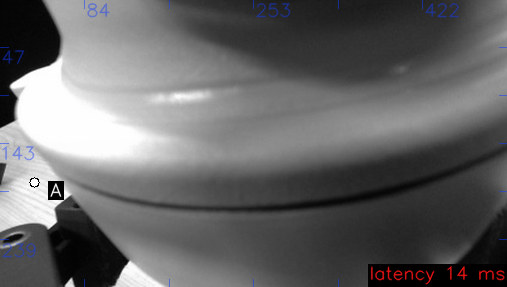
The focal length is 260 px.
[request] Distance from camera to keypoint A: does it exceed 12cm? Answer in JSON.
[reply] {"value": true}
